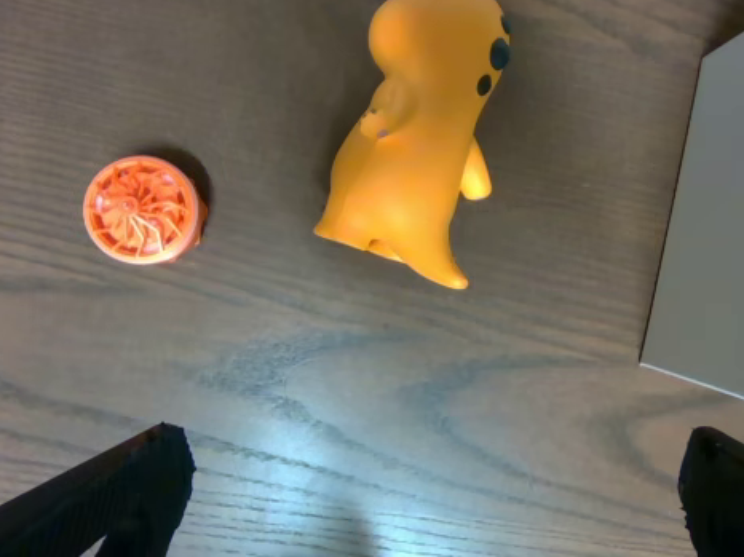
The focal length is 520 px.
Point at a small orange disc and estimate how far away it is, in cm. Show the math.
Location: (142, 203)
Edge pixels: (144, 157), (144, 264)
Size in pixels = 264 - 157 = 107 px
Physical size ~ 5.1 cm
Distance from the camera = focal length * physical size / size in pixels = 520 * 5.1 / 107 = 24.8 cm
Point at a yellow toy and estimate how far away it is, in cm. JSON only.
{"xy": [409, 163], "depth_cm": 21.9}
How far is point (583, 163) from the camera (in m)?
0.298
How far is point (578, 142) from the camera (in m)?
0.297
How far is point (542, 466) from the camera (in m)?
0.295
